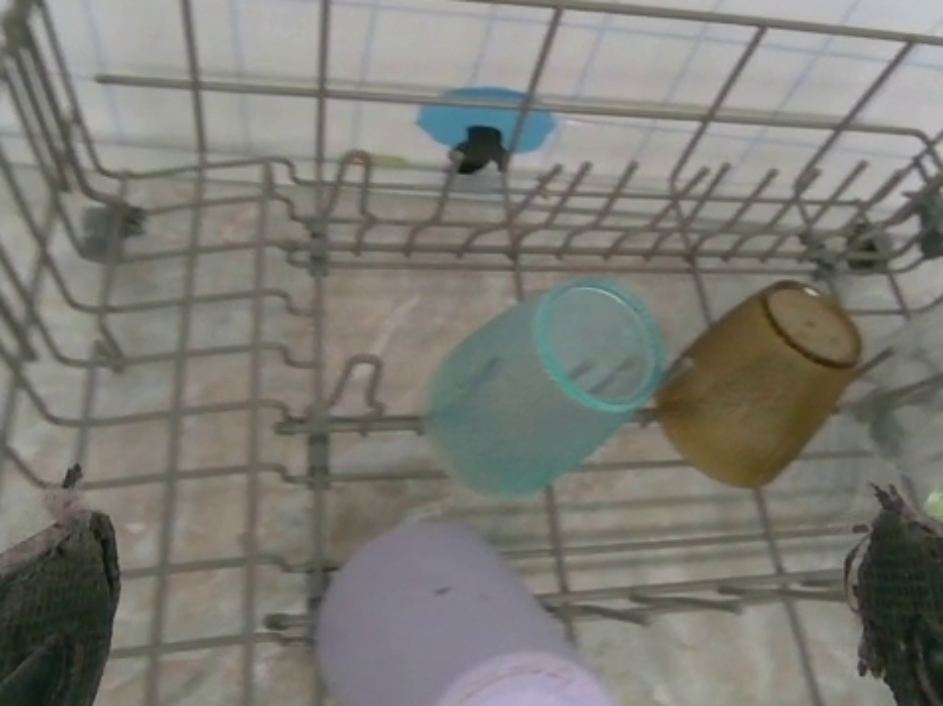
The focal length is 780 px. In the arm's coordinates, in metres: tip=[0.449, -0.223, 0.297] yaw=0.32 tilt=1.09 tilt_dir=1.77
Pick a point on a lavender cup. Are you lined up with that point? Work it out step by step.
Lavender cup: at (461, 659)
Spot straight below the gripper: (367, 701)
Offset right in the picture ≈ 0.021 m
Offset up in the picture ≈ 0.008 m
Picture right, in the arm's axes = (cos(yaw), sin(yaw)) = (cos(0.32), sin(0.32)) = (0.949, 0.315)
Picture up, in the arm's axes = (-sin(yaw), cos(yaw)) = (-0.315, 0.949)
Move = offset right × picture right + offset up × picture up = 0.021 × (0.949, 0.315) + 0.008 × (-0.315, 0.949) = (0.017, 0.014) m
Target = tip + move = (0.449, -0.223) + (0.017, 0.014) = (0.466, -0.209) m
Length of the move = √(0.017² + 0.014²) = 0.022 m
Lined up (within 0.02 m)? 0.022 ≥ 0.02, so no
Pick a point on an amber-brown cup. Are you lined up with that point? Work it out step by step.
Amber-brown cup: at (759, 381)
Spot straight below the gripper: (367, 701)
Offset right in the picture ≈ 0.158 m
Offset up in the picture ≈ 0.126 m
Picture right, in the arm's axes = (cos(yaw), sin(yaw)) = (cos(0.32), sin(0.32)) = (0.949, 0.315)
Picture up, in the arm's axes = (-sin(yaw), cos(yaw)) = (-0.315, 0.949)
Move = offset right × picture right + offset up × picture up = 0.158 × (0.949, 0.315) + 0.126 × (-0.315, 0.949) = (0.110, 0.169) m
Target = tip + move = (0.449, -0.223) + (0.110, 0.169) = (0.559, -0.054) m
Length of the move = √(0.110² + 0.169²) = 0.202 m
Lined up (within 0.02 m)? 0.202 ≥ 0.02, so no
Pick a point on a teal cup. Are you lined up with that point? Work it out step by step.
Teal cup: at (542, 389)
Spot straight below the gripper: (367, 701)
Offset right in the picture ≈ 0.055 m
Offset up in the picture ≈ 0.101 m
Picture right, in the arm's axes = (cos(yaw), sin(yaw)) = (cos(0.32), sin(0.32)) = (0.949, 0.315)
Picture up, in the arm's axes = (-sin(yaw), cos(yaw)) = (-0.315, 0.949)
Move = offset right × picture right + offset up × picture up = 0.055 × (0.949, 0.315) + 0.101 × (-0.315, 0.949) = (0.020, 0.113) m
Target = tip + move = (0.449, -0.223) + (0.020, 0.113) = (0.469, -0.110) m
Length of the move = √(0.020² + 0.113²) = 0.115 m
Lined up (within 0.02 m)? 0.115 ≥ 0.02, so no
